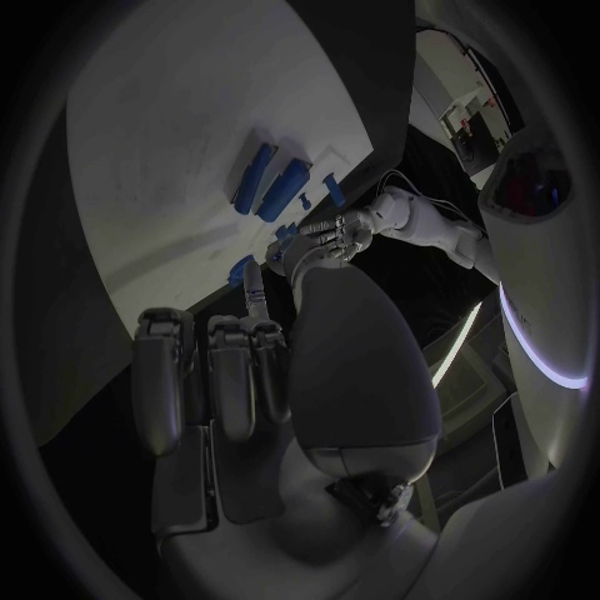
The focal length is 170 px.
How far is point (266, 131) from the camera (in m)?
0.103
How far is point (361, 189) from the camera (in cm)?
55.4
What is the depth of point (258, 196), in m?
0.150
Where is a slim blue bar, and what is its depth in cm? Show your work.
Pixel: (286, 186)
Edge pixels: (261, 216), (305, 163)
Apparent size = √((305 − 261)² + (216 − 163)²) = 69 px
Real size ≈ 6.1 cm
Depth = focal length × real size ÷ apparent size = 170 × 6.1 ÷ 69 = 15.0 cm
